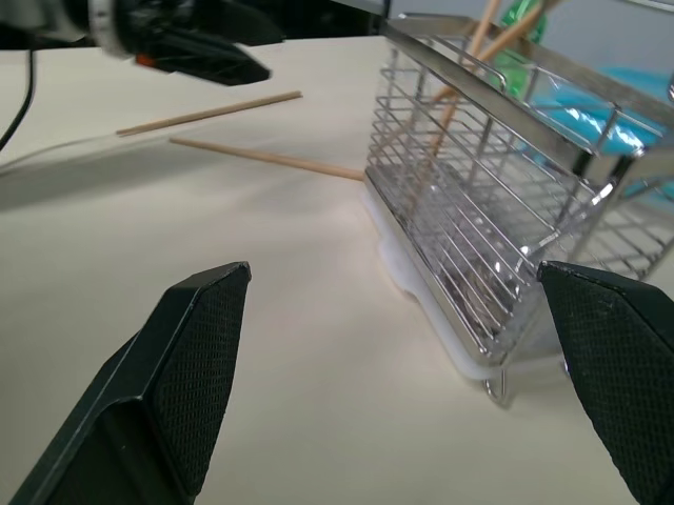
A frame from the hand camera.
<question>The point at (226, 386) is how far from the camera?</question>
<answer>84 millimetres</answer>
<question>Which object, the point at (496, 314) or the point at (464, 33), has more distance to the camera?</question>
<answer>the point at (464, 33)</answer>
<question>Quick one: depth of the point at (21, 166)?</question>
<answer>357 millimetres</answer>
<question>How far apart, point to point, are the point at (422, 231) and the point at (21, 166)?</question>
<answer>346 millimetres</answer>
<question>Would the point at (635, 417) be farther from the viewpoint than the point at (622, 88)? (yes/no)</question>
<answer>no</answer>
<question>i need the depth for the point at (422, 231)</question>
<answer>288 millimetres</answer>
